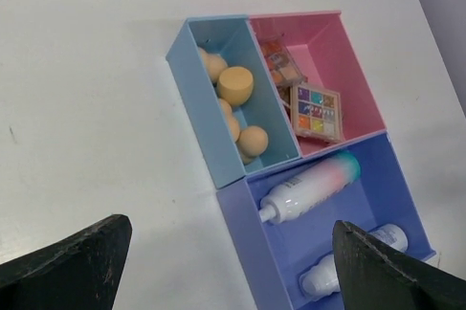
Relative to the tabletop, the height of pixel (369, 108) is 6.1 cm.
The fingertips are 24.4 cm off the tabletop.
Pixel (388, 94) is 0.0 cm above the tabletop.
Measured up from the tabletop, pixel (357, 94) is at 5.3 cm.
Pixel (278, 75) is 4.1 cm above the tabletop.
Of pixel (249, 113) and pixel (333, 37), pixel (333, 37) is higher.
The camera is 37.8 cm above the tabletop.
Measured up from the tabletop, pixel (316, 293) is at 3.1 cm.
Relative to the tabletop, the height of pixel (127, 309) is 0.0 cm.
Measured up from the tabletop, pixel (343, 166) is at 4.8 cm.
